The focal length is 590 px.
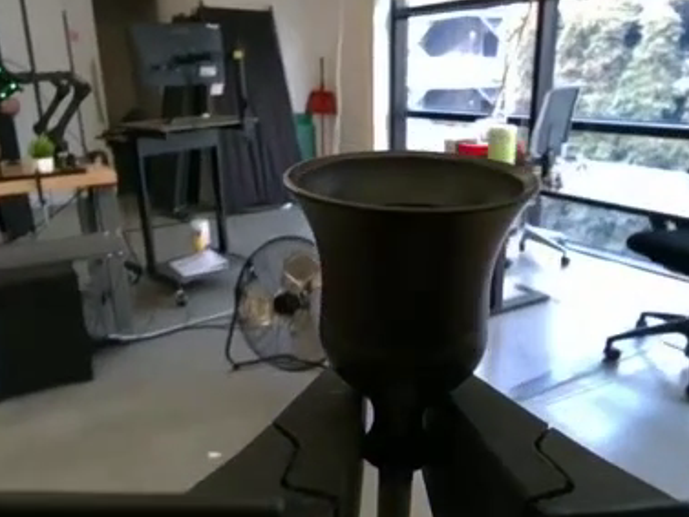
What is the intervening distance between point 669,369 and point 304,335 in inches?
62.07

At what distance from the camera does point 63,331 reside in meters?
2.351

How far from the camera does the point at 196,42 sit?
312.8cm

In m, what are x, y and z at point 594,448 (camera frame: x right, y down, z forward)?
(0.860, 0.655, 2.027)

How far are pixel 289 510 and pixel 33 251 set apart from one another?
2.716 m

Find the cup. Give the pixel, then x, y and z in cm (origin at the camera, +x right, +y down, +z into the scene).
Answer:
(392, 475), at (0.7, 3.4, 9.1)

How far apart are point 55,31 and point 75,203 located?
2.161 m

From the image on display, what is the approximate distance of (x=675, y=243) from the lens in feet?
7.900

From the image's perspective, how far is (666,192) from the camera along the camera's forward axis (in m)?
2.198

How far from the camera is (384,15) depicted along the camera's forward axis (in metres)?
5.016

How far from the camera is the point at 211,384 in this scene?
2.430 meters

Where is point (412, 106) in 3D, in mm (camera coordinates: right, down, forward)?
(578, -1305, 5154)

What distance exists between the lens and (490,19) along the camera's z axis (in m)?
4.402

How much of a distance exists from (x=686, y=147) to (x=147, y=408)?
324.3 centimetres

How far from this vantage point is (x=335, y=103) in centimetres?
533.8

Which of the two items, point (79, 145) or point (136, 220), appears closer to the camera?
point (79, 145)

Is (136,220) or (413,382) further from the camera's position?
(136,220)
